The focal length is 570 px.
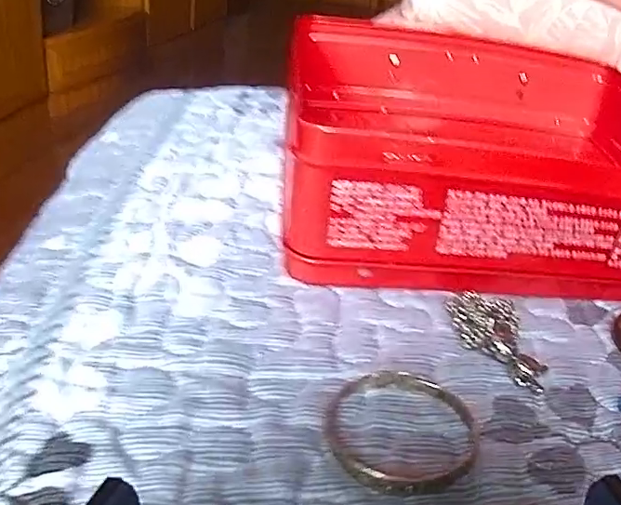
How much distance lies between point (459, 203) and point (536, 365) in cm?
7.0

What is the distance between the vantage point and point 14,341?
0.198m

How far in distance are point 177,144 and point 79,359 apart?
0.619 ft

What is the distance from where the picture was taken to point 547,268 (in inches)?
9.22

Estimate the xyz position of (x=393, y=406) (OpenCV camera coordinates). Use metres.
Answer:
(0.028, 0.051, 0.185)

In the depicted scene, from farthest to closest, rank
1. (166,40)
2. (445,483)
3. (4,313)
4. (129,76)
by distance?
(166,40) > (129,76) > (4,313) > (445,483)

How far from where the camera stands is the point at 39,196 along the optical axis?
1.343 metres

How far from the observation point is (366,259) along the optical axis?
0.760 ft

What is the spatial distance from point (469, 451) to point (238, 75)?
2176 millimetres

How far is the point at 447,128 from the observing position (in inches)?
16.22

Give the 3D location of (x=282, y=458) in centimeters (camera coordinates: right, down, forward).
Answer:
(-0.9, 6.2, 16.5)

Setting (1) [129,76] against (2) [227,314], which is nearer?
(2) [227,314]

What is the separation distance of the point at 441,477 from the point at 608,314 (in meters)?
0.133

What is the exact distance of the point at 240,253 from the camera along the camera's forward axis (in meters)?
0.254

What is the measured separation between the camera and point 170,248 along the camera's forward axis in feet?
0.830

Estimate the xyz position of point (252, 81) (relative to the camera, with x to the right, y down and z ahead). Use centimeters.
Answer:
(-22.8, -65.9, 212.6)

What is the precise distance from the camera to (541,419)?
0.184 m

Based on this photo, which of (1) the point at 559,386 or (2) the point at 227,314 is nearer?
(1) the point at 559,386

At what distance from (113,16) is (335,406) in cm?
213.5

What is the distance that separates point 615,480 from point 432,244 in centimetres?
14.2

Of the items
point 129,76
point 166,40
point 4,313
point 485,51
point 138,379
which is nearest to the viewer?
point 138,379

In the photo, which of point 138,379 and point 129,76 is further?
point 129,76

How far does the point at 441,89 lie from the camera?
0.418 m
